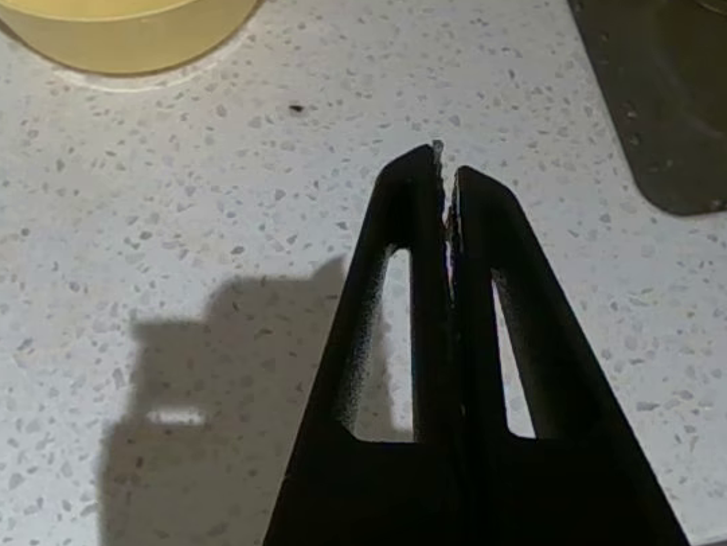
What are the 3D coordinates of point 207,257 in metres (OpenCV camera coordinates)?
(-0.053, -0.006, 0.301)

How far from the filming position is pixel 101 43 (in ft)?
0.961

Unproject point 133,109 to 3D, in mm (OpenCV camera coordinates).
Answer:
(-84, -60, 319)

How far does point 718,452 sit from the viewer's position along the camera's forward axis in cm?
28.2

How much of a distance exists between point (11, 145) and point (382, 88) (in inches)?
5.36

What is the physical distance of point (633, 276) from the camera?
1.000ft

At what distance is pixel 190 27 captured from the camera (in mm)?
297

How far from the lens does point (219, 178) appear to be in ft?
1.023

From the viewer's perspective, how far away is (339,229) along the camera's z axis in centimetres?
30.5

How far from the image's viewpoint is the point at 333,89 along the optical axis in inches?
12.78

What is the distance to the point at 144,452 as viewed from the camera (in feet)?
0.905

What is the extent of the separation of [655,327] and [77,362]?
0.626 feet

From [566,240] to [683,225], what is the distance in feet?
0.139

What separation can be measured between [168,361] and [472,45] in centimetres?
16.2

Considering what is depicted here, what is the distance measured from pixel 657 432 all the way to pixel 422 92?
0.144 m

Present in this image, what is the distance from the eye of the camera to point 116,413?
0.280 metres

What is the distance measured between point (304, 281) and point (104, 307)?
0.220ft

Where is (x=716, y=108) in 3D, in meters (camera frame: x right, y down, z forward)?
(0.234, -0.109, 0.579)
